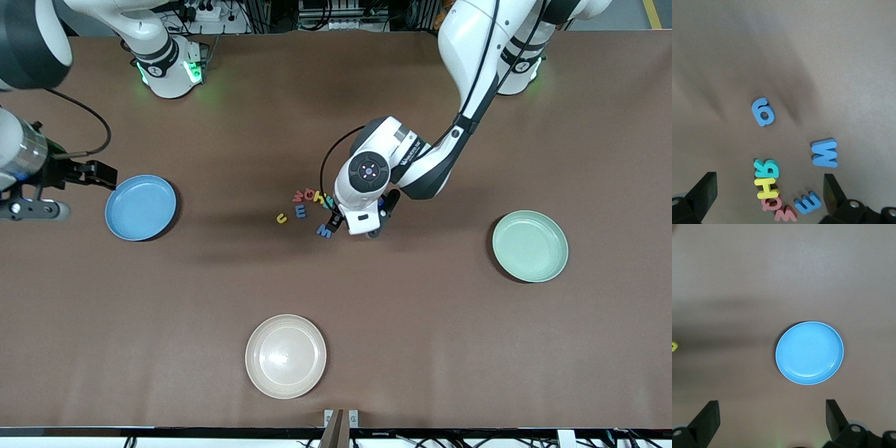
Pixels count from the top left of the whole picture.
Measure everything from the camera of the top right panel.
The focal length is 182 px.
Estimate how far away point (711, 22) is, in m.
0.199
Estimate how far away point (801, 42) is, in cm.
19.4
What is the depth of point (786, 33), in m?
0.193
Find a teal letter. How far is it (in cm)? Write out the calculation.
Location: (766, 169)
Edge pixels: (756, 168), (779, 168)
Size in pixels = 779 - 756 = 23 px
True size ~ 3.3 cm
Depth = focal length * true size / size in pixels = 182 * 3.3 / 23 = 26.1 cm
